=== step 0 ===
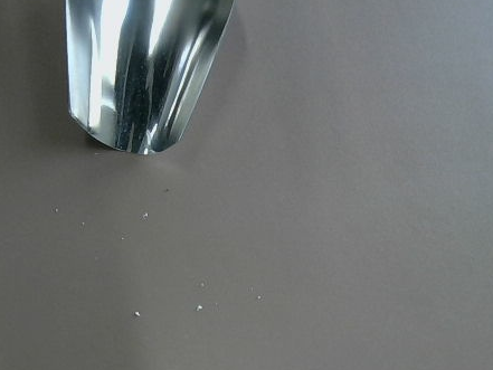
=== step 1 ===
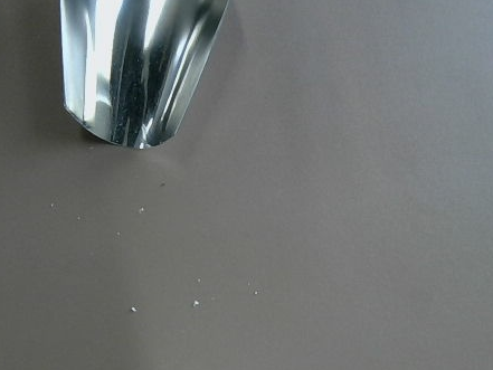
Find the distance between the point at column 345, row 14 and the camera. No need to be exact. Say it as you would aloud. Thirty-four centimetres
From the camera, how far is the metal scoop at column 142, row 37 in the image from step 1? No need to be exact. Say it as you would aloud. Thirty-one centimetres
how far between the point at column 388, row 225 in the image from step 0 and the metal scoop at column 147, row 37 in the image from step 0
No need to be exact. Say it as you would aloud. Nineteen centimetres
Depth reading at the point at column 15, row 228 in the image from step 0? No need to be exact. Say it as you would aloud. Thirty-two centimetres
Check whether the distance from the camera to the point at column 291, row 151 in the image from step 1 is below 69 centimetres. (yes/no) Yes
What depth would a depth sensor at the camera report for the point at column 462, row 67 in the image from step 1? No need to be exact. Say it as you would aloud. Thirty-four centimetres
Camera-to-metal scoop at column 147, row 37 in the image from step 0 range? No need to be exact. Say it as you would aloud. Thirty-one centimetres
